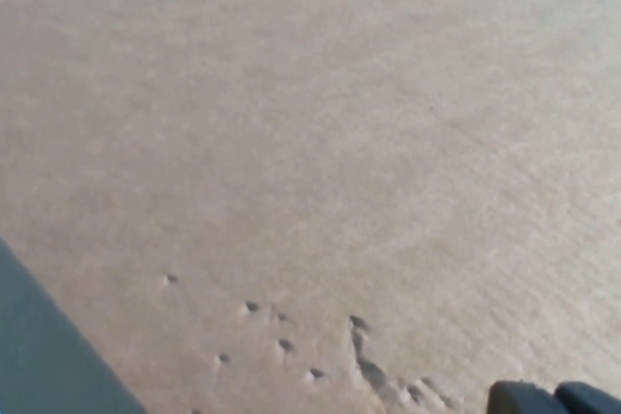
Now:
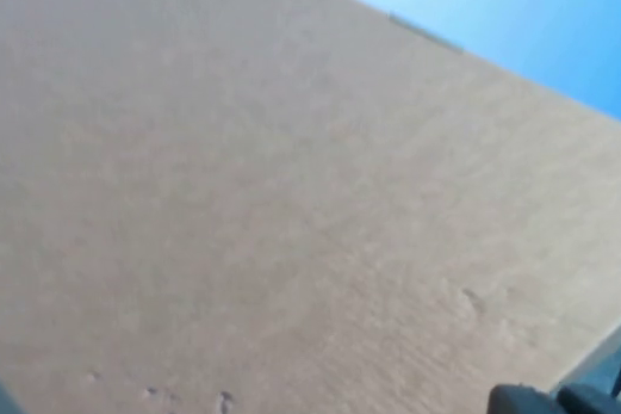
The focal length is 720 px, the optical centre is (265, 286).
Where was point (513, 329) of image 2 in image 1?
out of view
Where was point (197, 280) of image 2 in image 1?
[298, 168]
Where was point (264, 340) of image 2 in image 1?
[398, 251]
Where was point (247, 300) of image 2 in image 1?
[368, 198]
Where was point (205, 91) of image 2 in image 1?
out of view
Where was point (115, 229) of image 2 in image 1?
[182, 95]
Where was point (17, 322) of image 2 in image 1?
[55, 200]
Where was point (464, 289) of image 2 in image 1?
out of view
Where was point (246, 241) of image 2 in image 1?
[357, 126]
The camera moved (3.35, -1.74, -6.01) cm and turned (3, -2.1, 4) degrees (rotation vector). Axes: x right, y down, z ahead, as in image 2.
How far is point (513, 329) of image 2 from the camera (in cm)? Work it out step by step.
Same point in image 1: out of view, so can't triangulate
Depth ≈ 22.2 cm
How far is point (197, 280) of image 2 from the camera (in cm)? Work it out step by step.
Same point in image 1: (298, 168)
Lens distortion: small
Without the rotation = (298, 168) rotated by (-3, 2.1, -4) degrees = (317, 203)
Parallax in x = 317 - 197 = 120 px
Pixels from centre = 317 - 265 = 52 px
Depth = (focal length * move right - pixels from centre * move ahead) / parallax = (720 * 3.35 - 52 * (-6.01)) / 120 = (2412 - (-312.52)) / 120 = 2724.52 / 120 = 22.7 cm
